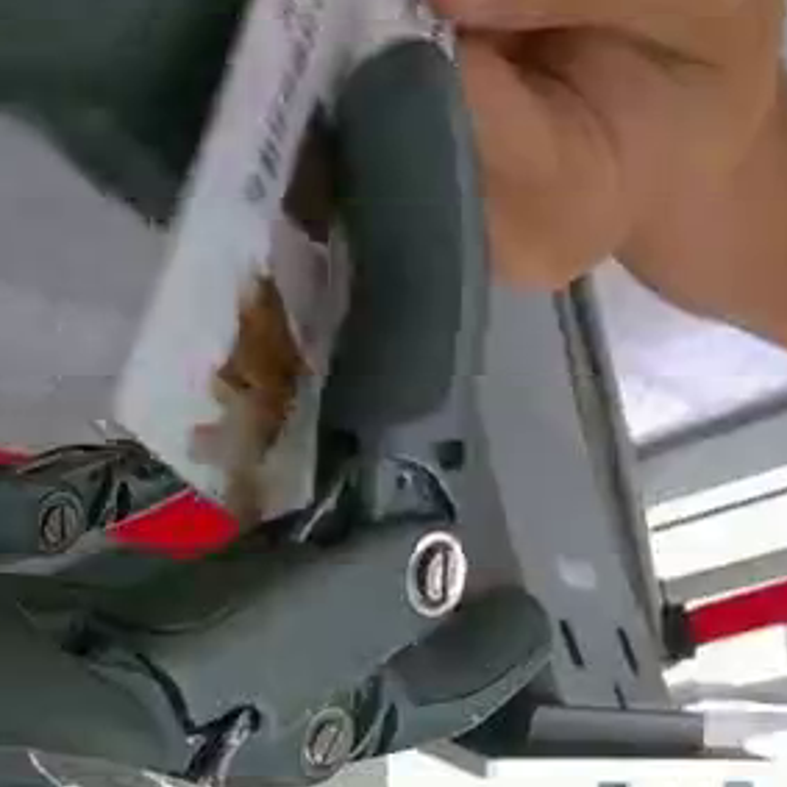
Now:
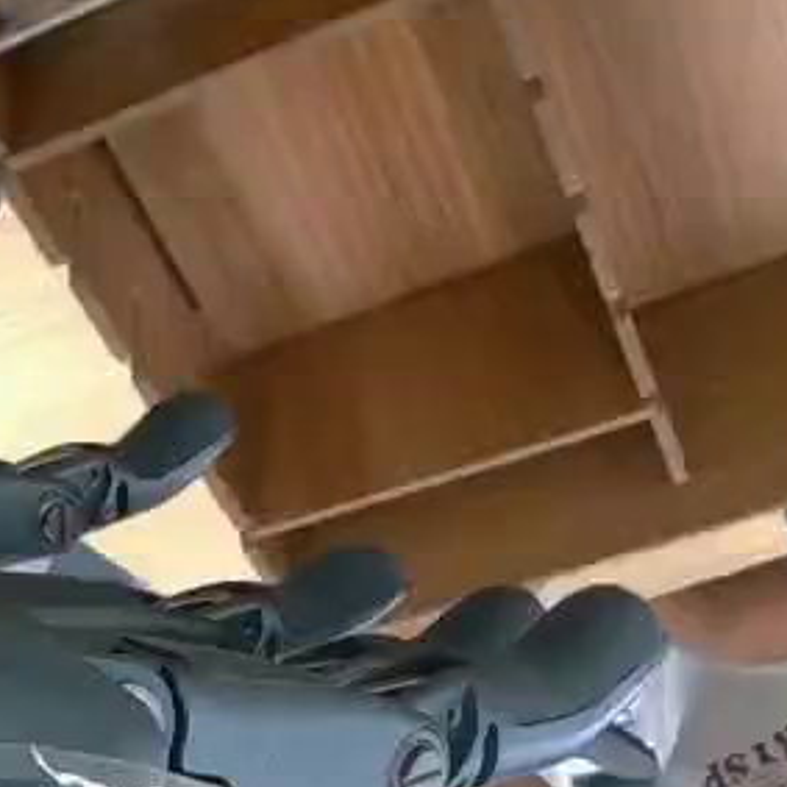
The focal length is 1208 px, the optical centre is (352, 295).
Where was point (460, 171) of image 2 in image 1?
out of view
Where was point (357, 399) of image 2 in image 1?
out of view
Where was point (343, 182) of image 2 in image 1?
out of view
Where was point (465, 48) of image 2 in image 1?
out of view
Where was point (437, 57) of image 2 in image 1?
out of view
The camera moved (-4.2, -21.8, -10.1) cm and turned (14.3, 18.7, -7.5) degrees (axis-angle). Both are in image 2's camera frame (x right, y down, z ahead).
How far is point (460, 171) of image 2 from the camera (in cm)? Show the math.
In image 1: out of view, so can't triangulate
Estimated depth ≈ 30.6 cm
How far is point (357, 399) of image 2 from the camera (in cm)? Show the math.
In image 1: out of view, so can't triangulate
Estimated depth ≈ 31.0 cm
